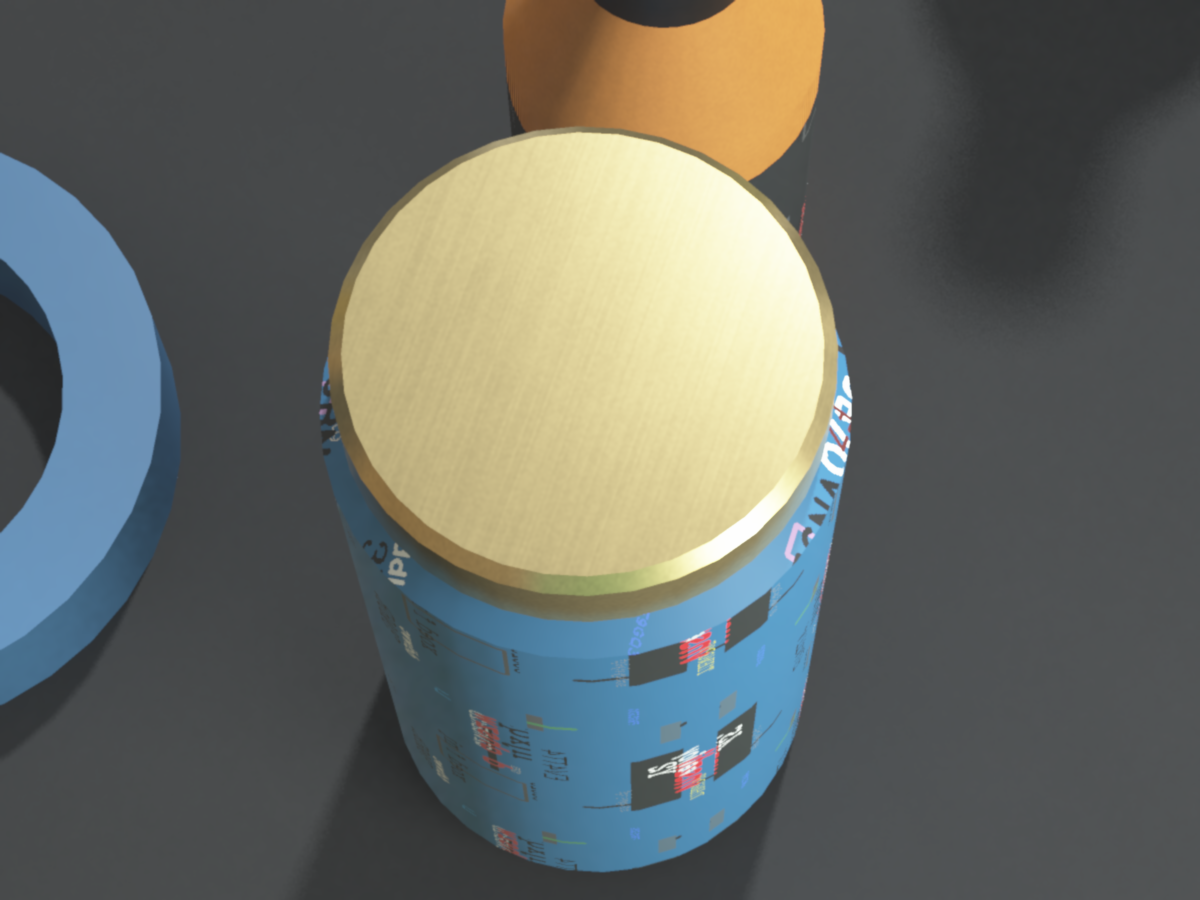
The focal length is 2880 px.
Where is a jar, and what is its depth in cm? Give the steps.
Location: (589, 486)
Opposite edges: (354, 563), (849, 426)
Apparent size = sqrt((849 - 354)^2 + (563 - 426)^2) = 514 px
Actual size: about 7.2 cm
Depth = focal length * actual size / apparent size = 2880 * 7.2 / 514 = 40.3 cm
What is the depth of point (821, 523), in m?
0.396
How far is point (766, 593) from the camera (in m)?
0.393
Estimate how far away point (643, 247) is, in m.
0.390
